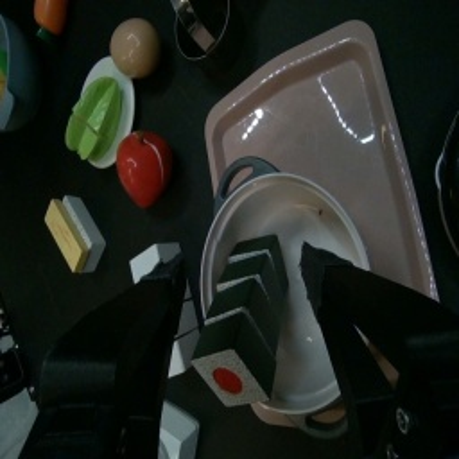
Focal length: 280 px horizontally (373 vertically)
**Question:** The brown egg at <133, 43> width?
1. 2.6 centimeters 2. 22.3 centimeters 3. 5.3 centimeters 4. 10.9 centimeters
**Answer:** 3

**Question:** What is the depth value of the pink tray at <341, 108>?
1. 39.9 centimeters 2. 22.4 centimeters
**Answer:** 2

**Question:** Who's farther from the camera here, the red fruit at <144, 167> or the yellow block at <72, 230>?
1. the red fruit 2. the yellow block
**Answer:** 2

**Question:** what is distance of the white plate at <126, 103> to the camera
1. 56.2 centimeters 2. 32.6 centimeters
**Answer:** 2

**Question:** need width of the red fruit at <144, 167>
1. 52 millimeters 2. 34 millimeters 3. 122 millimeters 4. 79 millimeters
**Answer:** 1

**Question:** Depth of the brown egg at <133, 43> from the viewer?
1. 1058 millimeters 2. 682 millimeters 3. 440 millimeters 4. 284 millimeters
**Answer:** 4

